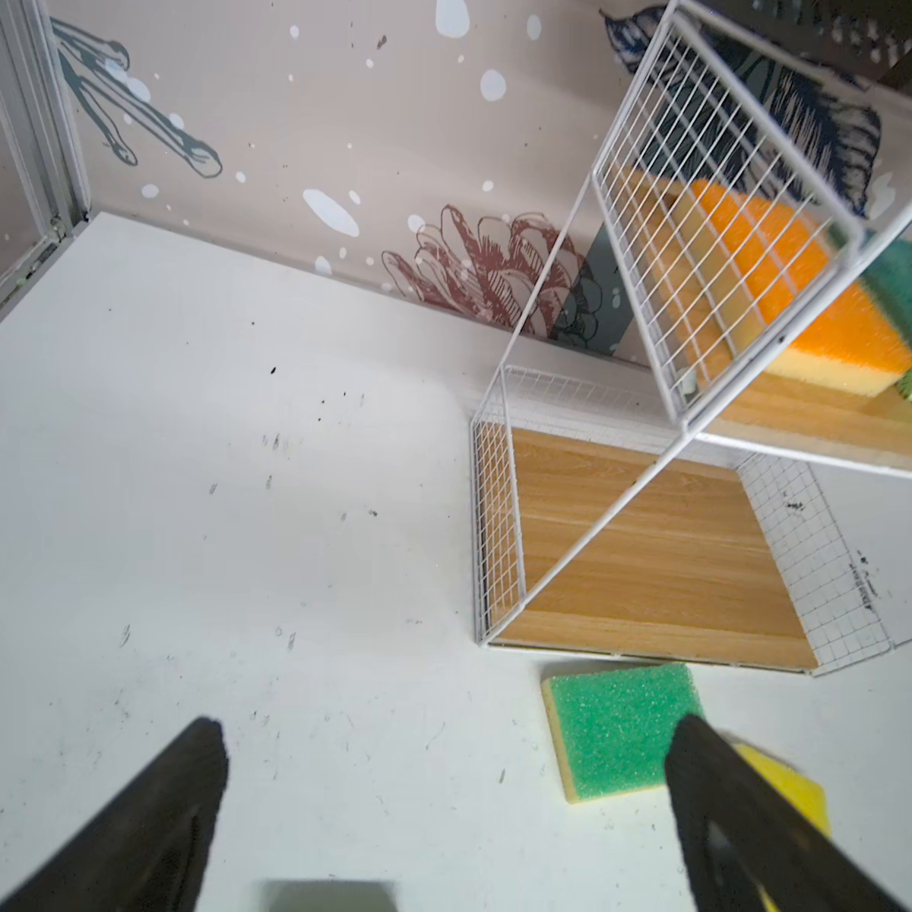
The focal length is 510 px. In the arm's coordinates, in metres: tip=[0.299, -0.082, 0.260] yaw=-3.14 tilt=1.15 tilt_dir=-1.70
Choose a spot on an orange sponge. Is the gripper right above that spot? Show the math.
Orange sponge: pixel (853, 356)
Where the gripper would land: (312, 834)
Error right in the picture ≈ 0.178 m
Error up in the picture ≈ 0.139 m
Picture right, in the arm's axes = (cos(yaw), sin(yaw)) = (cos(-3.14), sin(-3.14)) = (-1.000, -0.002)
Picture up, in the arm's axes = (-sin(yaw), cos(yaw)) = (0.002, -1.000)
Move = error right × picture right + error up × picture up = 0.178 × (-1.000, -0.002) + 0.139 × (0.002, -1.000) = (-0.178, -0.139) m
New position = tip + move = (0.299, -0.082) + (-0.178, -0.139) = (0.121, -0.221) m
Distance to move = √((-0.178)² + (-0.139)²) = 0.226 m
Lined up (within 0.02 m)? 0.226 ≥ 0.02, so no
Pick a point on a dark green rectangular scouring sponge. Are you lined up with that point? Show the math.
Dark green rectangular scouring sponge: pixel (615, 714)
Where the gripper would land: (312, 834)
Error right in the picture ≈ 0.194 m
Error up in the picture ≈ 0.063 m
Picture right, in the arm's axes = (cos(yaw), sin(yaw)) = (cos(-3.14), sin(-3.14)) = (-1.000, -0.002)
Picture up, in the arm's axes = (-sin(yaw), cos(yaw)) = (0.002, -1.000)
Move = error right × picture right + error up × picture up = 0.194 × (-1.000, -0.002) + 0.063 × (0.002, -1.000) = (-0.194, -0.063) m
New position = tip + move = (0.299, -0.082) + (-0.194, -0.063) = (0.105, -0.145) m
Distance to move = √((-0.194)² + (-0.063)²) = 0.204 m
Lined up (within 0.02 m)? 0.204 ≥ 0.02, so no
